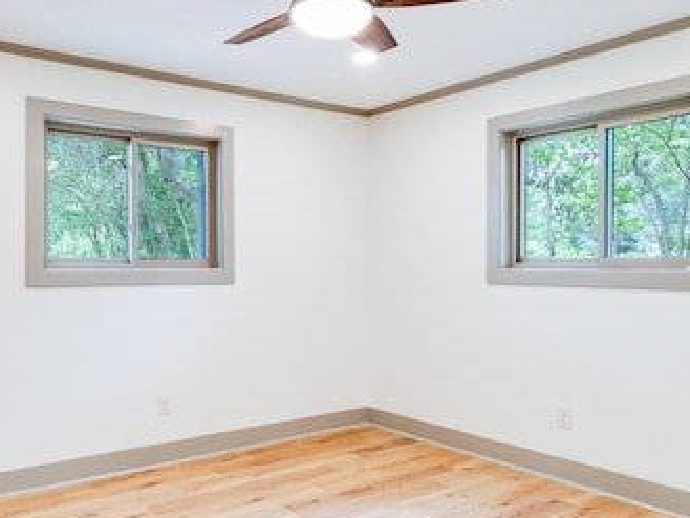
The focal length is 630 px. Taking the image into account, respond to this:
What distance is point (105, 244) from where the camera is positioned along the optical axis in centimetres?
378

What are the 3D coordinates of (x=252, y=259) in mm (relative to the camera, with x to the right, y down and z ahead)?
(-667, 5, 4381)

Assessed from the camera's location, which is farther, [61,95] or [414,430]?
[414,430]

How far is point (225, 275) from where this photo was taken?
13.8 ft

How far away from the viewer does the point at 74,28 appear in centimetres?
314

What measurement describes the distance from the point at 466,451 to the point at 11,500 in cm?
286

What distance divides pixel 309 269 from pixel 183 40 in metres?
1.93

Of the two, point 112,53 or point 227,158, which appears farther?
point 227,158

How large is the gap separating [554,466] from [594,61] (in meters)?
2.34

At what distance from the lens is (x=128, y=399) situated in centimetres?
372

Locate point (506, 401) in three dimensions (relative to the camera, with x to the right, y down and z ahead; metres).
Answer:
(1.00, 0.92, 4.15)

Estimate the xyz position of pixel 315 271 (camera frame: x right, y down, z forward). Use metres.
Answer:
(-0.25, 0.10, 4.75)

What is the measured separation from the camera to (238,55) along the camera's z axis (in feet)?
12.0

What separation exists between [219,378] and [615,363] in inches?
94.2

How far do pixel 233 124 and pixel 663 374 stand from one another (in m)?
2.95

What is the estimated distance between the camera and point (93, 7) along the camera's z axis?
115 inches

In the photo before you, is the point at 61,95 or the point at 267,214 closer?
the point at 61,95

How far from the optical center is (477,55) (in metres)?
3.87

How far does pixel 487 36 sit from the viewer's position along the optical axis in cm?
356

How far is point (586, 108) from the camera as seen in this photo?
12.5 feet

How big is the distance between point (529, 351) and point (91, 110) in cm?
303
